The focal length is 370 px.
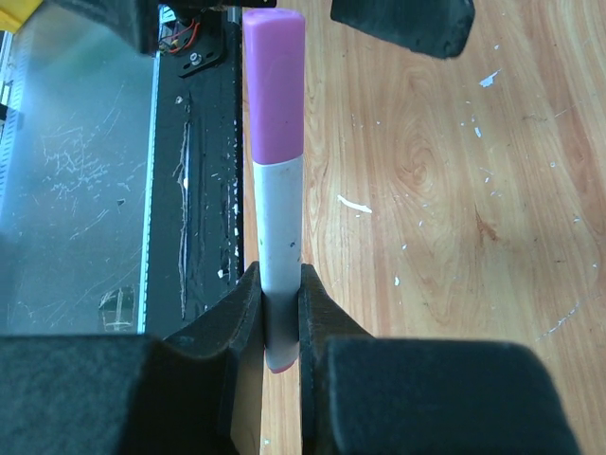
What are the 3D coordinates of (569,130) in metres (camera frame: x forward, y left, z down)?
(0.244, -0.180, -0.063)

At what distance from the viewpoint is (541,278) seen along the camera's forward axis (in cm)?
23.2

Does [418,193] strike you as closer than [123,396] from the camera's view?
No

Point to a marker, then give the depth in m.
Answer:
[280, 227], 0.096 m

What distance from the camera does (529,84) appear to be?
0.859 feet

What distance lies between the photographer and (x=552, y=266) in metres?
0.230

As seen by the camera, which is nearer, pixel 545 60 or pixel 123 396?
pixel 123 396

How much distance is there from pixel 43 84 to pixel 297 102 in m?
0.726

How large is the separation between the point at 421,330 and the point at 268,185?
0.689 ft

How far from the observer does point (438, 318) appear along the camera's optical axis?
0.254m

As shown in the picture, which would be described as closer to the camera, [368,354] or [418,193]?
[368,354]

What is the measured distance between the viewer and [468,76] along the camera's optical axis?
284mm

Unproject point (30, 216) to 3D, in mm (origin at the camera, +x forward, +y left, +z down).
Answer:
(533, 394, -12)

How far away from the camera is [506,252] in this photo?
24.4cm

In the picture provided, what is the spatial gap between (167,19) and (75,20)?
0.252 metres

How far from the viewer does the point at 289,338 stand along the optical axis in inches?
4.62

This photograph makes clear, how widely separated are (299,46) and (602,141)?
25.3 cm

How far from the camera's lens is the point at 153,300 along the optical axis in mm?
379
